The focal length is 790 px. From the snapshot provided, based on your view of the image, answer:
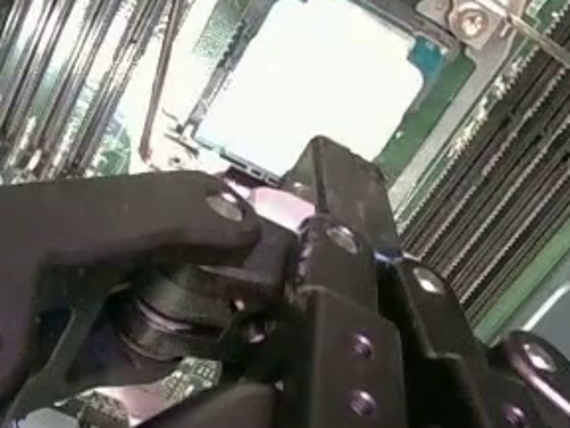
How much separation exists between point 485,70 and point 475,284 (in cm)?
6.7

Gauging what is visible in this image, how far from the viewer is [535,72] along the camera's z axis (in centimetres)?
20.4

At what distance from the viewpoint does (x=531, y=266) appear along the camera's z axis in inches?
9.25

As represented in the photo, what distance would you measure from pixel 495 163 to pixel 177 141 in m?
0.088

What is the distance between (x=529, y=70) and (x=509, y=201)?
0.127ft

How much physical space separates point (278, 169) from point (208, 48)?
0.121ft

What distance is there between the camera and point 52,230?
8.8 cm

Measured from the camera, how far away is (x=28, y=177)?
0.213 metres

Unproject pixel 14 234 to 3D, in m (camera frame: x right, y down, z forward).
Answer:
(-0.029, 0.002, 0.084)

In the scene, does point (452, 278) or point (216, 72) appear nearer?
point (216, 72)

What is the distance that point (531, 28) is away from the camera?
0.195 meters

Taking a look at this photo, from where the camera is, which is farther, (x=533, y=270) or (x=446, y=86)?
(x=533, y=270)

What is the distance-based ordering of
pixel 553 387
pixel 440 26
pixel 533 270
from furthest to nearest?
pixel 533 270
pixel 440 26
pixel 553 387

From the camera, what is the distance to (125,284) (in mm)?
106

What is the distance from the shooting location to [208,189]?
0.113 m

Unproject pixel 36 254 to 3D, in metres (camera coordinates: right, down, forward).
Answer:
(-0.026, 0.004, 0.083)

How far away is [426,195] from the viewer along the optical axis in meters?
0.225

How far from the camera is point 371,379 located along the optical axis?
0.282 ft

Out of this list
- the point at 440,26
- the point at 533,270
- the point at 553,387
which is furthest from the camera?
the point at 533,270

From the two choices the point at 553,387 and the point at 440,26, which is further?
the point at 440,26

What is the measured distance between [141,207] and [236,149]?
0.365 feet

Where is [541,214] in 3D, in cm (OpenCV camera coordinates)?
(7.4, 0.0, 22.7)

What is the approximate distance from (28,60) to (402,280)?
0.415 feet
